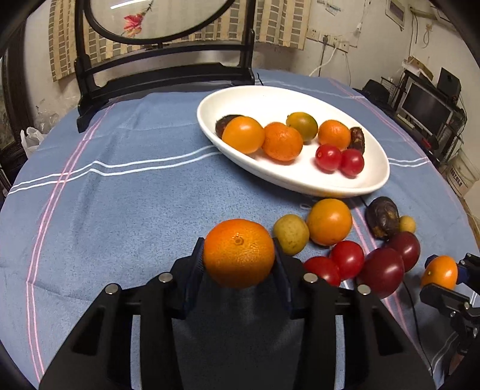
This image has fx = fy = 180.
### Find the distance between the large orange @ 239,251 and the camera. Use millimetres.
93mm.

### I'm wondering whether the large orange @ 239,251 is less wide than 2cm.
No.

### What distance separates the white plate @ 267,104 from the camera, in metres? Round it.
0.27m.

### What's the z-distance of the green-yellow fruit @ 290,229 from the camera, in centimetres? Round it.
12cm.

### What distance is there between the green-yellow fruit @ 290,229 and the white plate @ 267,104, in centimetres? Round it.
23cm.

